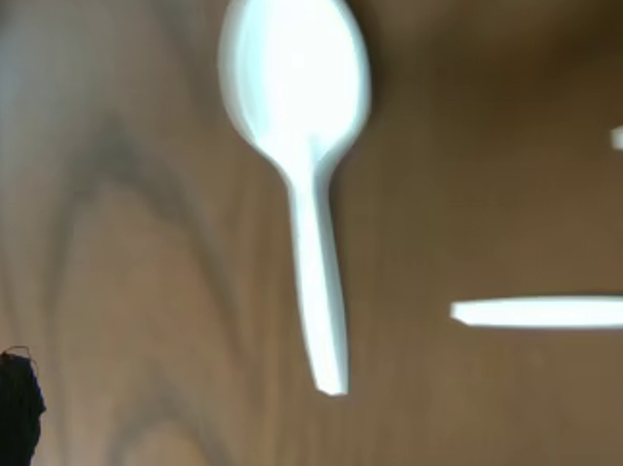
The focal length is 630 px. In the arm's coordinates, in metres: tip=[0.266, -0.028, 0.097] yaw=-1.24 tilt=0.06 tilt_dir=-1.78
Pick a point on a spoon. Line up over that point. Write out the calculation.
Spoon: pixel (293, 64)
Spot straight below the gripper: (303, 112)
Error right in the image: about -0.002 m
Error up in the image: about 0.016 m
Image right, in the arm's axes = (cos(yaw), sin(yaw)) = (cos(-1.24), sin(-1.24)) = (0.325, -0.946)
Image up, in the arm's axes = (-sin(yaw), cos(yaw)) = (0.946, 0.325)
Move = error right * image right + error up * image up = -0.002 * (0.325, -0.946) + 0.016 * (0.946, 0.325) = (0.014, 0.007) m
Goal = tip + move = (0.266, -0.028) + (0.014, 0.007) = (0.280, -0.021) m
Distance to move = sqrt(0.014^2 + 0.007^2) = 0.016 m
Lined up already (within 0.02 m)? 0.016 < 0.02, so yes
